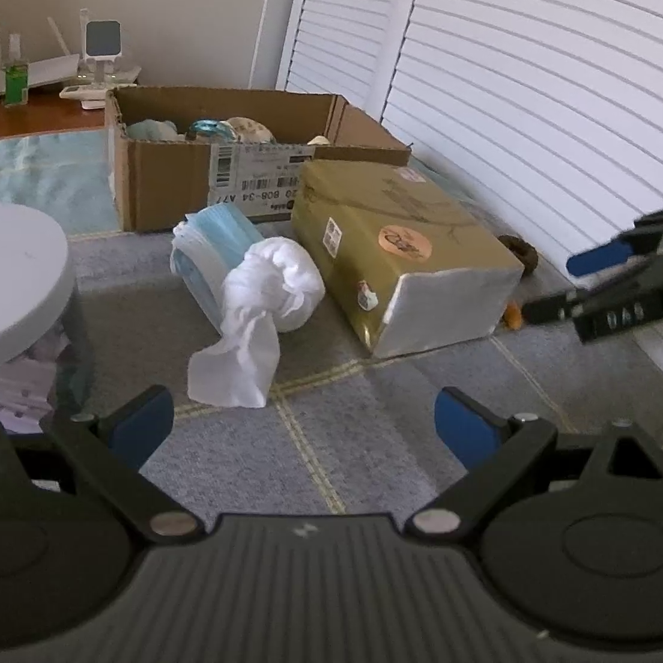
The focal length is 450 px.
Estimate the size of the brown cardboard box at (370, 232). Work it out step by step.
Physical span ≈ 15.7 cm
Edge pixels: (303, 165), (475, 337)
Span in pixels = √((475 - 303)² + (337 - 165)²) = 243 px
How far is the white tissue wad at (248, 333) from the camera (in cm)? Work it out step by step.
Physical span ≈ 8.7 cm
Edge pixels: (211, 404), (297, 243)
Span in pixels = √((297 - 211)² + (404 - 243)²) = 183 px
Distance from the camera = focal length × physical span / span in pixels = 450 × 8.7 / 183 = 21.4 cm
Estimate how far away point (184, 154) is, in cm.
26.5
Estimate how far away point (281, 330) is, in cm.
22.0
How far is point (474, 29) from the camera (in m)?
0.435
